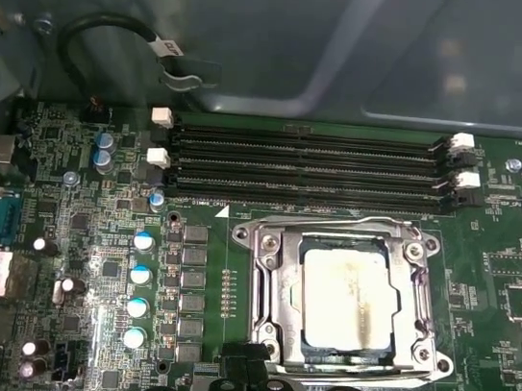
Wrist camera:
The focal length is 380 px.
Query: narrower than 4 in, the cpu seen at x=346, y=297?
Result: Yes.
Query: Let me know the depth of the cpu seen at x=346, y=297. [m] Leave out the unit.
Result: 0.171
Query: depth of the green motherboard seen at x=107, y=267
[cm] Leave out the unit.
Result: 17.3
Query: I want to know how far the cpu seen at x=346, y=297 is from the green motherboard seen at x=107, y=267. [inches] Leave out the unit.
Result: 4.3
